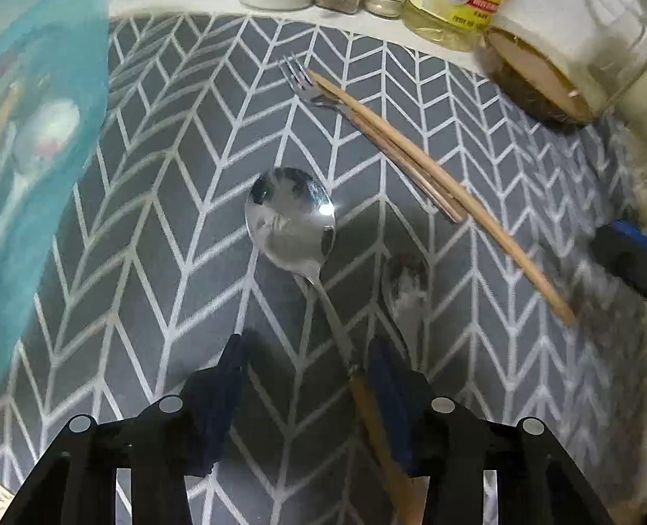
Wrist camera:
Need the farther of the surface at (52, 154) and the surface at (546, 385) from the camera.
The surface at (546, 385)
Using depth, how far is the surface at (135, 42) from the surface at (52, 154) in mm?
About 127 mm
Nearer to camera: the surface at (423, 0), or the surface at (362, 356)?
The surface at (362, 356)
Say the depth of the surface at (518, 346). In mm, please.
About 146 mm
